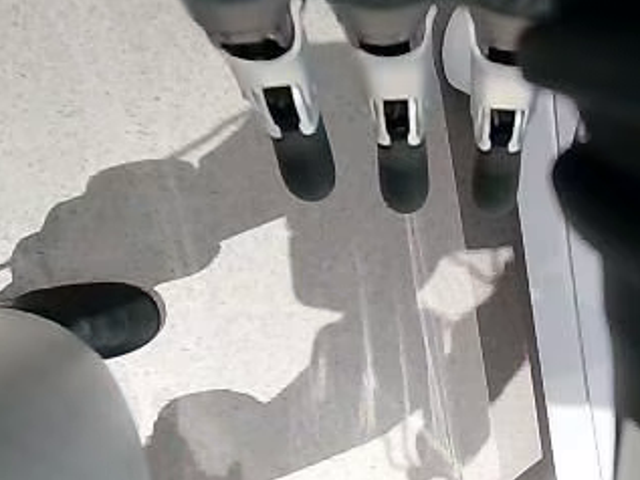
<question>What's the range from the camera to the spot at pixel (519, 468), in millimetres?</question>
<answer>~710 millimetres</answer>
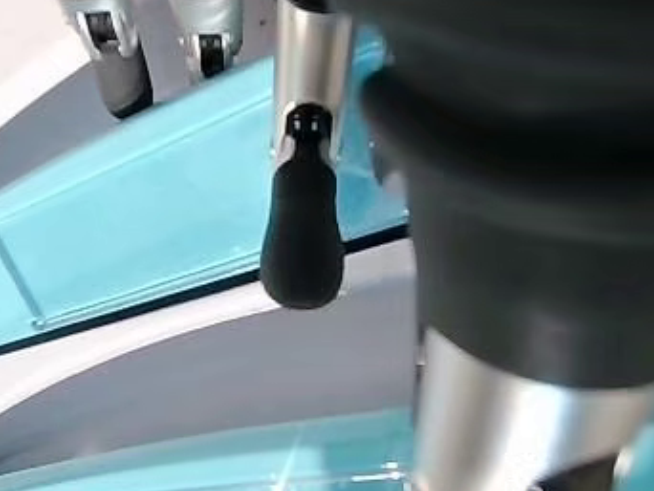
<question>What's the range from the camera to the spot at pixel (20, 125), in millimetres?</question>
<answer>~196 millimetres</answer>
